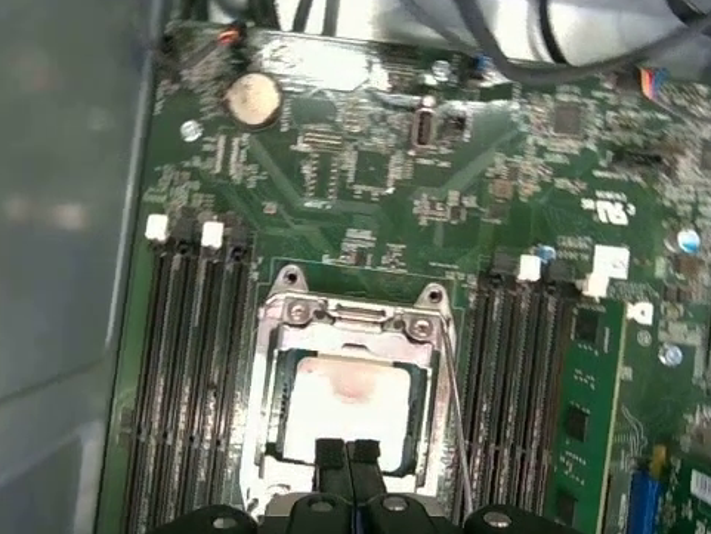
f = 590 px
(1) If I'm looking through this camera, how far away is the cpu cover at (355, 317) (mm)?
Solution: 222 mm.
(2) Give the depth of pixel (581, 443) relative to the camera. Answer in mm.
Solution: 210 mm.
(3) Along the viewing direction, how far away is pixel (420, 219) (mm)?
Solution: 229 mm.
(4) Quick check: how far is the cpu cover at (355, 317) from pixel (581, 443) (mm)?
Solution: 89 mm.
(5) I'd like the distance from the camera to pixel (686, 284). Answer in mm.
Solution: 235 mm.
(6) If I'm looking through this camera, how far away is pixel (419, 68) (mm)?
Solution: 228 mm.
